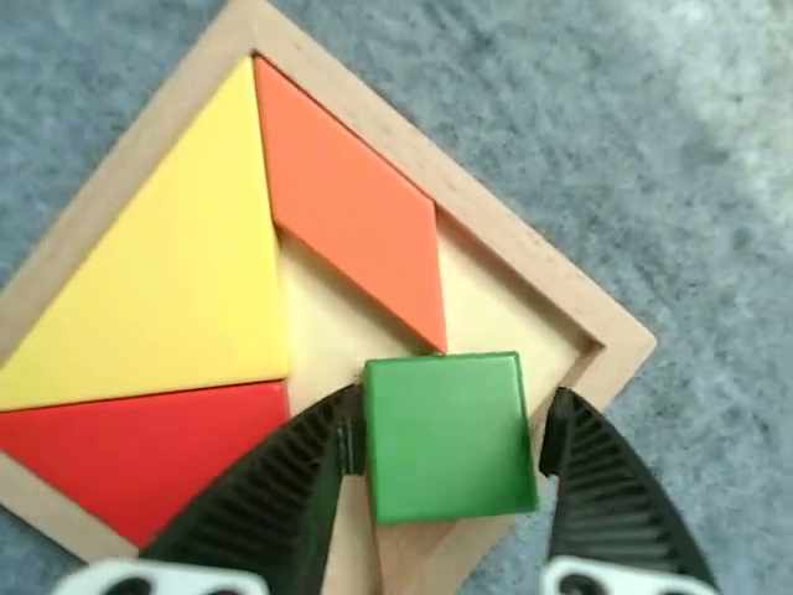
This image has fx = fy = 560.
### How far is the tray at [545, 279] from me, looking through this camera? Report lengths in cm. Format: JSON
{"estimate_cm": 12.8}

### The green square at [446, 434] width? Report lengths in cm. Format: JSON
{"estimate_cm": 3.5}

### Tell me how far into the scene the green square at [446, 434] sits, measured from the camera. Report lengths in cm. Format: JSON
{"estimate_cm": 11.9}

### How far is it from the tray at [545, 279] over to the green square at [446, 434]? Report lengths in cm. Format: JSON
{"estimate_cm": 4.2}

